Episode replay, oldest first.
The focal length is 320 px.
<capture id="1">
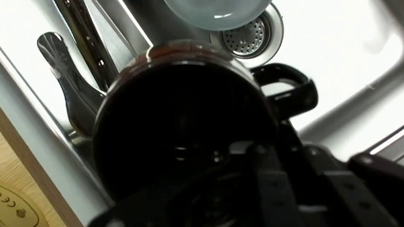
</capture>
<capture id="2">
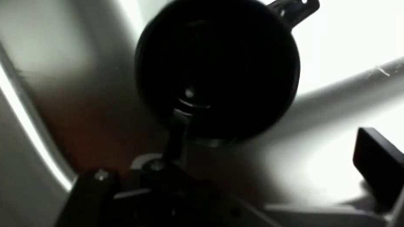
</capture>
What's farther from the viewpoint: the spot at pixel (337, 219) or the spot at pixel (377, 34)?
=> The spot at pixel (377, 34).
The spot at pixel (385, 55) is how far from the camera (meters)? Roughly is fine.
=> 0.27 m.
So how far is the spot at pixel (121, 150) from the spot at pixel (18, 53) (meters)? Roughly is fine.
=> 0.12 m.
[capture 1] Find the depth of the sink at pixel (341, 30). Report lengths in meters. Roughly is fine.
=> 0.49 m.
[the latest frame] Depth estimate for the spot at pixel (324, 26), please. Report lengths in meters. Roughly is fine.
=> 0.27 m.
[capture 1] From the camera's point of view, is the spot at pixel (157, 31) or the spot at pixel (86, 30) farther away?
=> The spot at pixel (157, 31).
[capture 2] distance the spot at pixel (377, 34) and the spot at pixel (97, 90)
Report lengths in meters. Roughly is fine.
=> 0.25 m.
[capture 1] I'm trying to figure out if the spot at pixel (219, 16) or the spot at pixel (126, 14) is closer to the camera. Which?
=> The spot at pixel (126, 14).
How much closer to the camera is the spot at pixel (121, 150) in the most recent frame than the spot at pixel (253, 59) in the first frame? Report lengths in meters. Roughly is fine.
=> 0.23 m.
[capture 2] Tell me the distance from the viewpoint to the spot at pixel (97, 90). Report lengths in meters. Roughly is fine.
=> 0.27 m.
